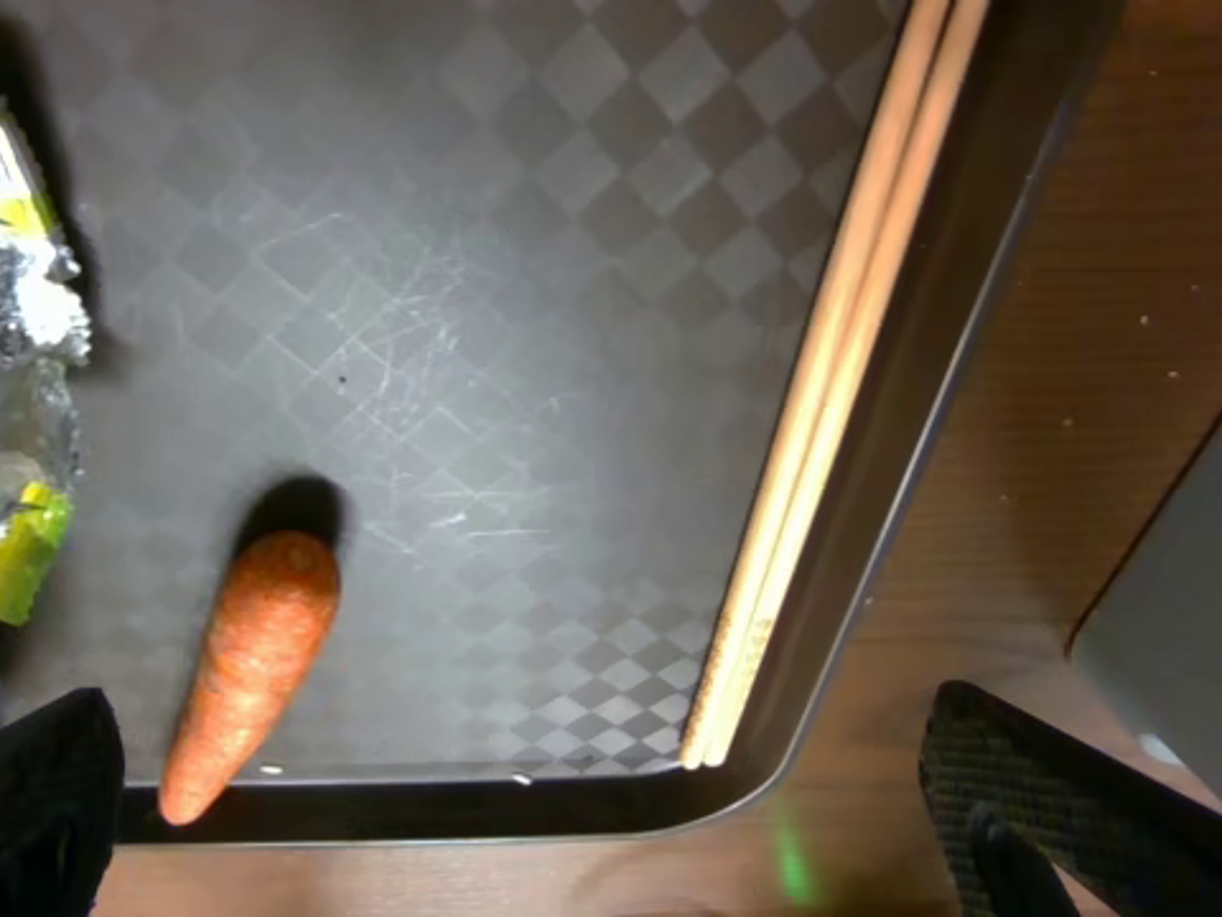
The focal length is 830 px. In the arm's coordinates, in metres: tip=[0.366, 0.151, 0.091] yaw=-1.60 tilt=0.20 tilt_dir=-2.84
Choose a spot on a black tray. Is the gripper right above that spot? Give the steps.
Black tray: at (454, 217)
Where the gripper would land: (473, 340)
Error right in the picture ≈ -0.004 m
Error up in the picture ≈ 0.028 m
Picture right, in the arm's axes = (cos(yaw), sin(yaw)) = (cos(-1.60), sin(-1.60)) = (-0.029, -1.000)
Picture up, in the arm's axes = (-sin(yaw), cos(yaw)) = (1.000, -0.029)
Move = error right * picture right + error up * picture up = -0.004 * (-0.029, -1.000) + 0.028 * (1.000, -0.029) = (0.028, 0.003) m
Goal = tip + move = (0.366, 0.151) + (0.028, 0.003) = (0.394, 0.154) m
Length of the move = sqrt(0.028^2 + 0.003^2) = 0.028 m
Lined up (within 0.02 m)? 0.028 >= 0.02, so no
